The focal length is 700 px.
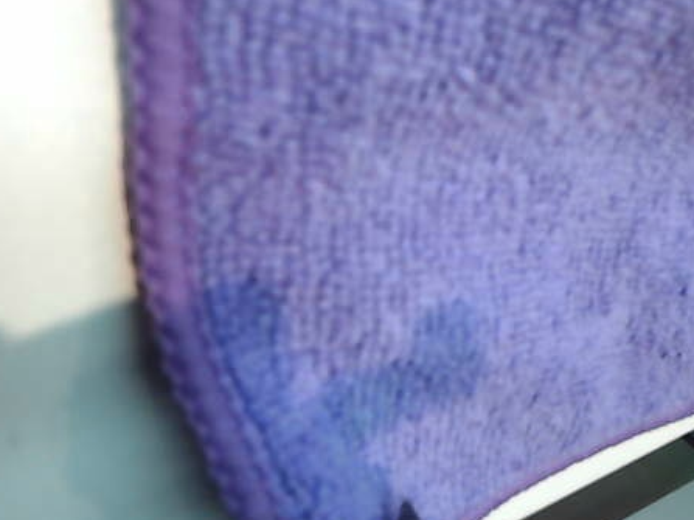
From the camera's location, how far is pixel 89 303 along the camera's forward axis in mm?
76

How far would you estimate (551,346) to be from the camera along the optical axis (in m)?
0.117

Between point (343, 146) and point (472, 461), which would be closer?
point (343, 146)

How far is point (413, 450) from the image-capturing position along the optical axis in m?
0.110

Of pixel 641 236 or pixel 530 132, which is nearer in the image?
pixel 530 132

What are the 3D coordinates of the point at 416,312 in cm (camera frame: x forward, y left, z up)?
(9.7, -1.0, -0.7)

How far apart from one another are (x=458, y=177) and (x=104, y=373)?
4.8cm

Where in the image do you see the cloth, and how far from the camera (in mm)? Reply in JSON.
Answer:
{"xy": [527, 182], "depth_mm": 97}

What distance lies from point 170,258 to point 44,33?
0.080 feet

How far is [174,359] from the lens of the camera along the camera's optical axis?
8.3 cm

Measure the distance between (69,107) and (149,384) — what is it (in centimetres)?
3.4

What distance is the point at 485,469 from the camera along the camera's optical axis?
123mm

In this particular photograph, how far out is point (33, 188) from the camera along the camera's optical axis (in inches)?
2.69

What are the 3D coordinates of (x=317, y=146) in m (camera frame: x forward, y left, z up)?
(0.077, 0.003, 0.012)

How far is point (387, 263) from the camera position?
90 mm

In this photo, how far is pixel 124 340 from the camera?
0.081 meters

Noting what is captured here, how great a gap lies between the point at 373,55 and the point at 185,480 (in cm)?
5.8
